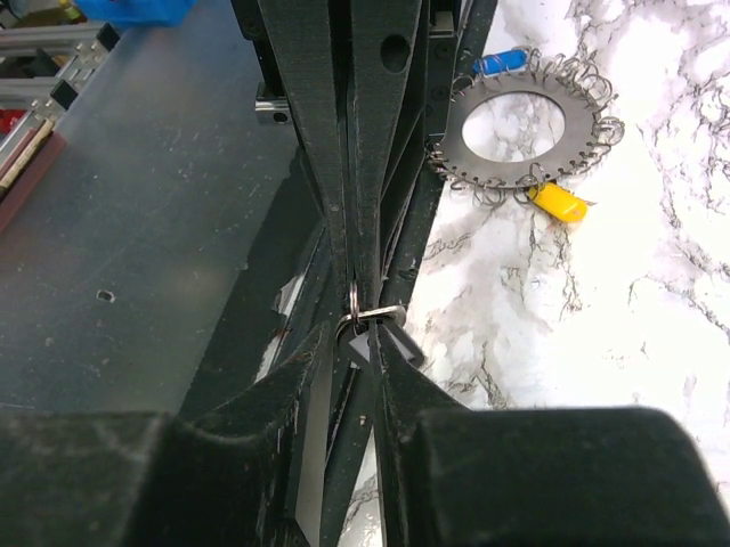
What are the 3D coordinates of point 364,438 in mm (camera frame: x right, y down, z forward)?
(-2, 110, 303)

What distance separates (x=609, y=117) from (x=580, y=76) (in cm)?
6.3

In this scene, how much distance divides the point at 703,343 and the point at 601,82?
24.0 cm

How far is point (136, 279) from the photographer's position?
0.422 meters

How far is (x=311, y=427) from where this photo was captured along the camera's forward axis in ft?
0.317

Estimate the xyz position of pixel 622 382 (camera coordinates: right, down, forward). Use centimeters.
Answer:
(15.8, 6.6, 27.5)

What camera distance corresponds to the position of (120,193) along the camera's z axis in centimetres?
48.8

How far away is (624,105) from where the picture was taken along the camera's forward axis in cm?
37.0

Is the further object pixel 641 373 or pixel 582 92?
pixel 582 92

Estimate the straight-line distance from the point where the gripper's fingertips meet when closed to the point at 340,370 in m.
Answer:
0.190

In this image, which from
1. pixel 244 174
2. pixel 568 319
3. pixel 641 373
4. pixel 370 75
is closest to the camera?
pixel 370 75

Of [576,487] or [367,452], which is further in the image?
[367,452]

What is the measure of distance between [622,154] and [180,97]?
48.7 centimetres

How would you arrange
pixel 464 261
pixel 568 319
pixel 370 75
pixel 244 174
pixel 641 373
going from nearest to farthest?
pixel 370 75, pixel 641 373, pixel 568 319, pixel 464 261, pixel 244 174

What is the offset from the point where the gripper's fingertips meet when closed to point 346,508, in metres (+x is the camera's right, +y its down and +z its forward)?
(-0.008, 0.130, 0.136)

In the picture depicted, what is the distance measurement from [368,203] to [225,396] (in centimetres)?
25.7

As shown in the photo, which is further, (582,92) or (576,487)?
(582,92)

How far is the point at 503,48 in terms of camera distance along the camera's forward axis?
44.0 cm

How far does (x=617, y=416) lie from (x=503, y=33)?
0.503 m

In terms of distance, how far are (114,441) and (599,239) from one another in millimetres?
346

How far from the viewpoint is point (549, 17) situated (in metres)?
0.443

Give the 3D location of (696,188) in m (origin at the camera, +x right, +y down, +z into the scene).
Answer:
(0.238, -0.063, 0.320)

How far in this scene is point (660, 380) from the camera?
270mm

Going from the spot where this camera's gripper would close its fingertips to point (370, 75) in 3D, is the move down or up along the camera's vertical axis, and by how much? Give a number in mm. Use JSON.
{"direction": "up", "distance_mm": 76}

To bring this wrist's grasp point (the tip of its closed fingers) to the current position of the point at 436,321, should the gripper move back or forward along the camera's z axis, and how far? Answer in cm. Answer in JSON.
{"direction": "forward", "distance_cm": 17.7}

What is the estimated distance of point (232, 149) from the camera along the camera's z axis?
1.551 ft

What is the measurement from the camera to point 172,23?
62.3 centimetres
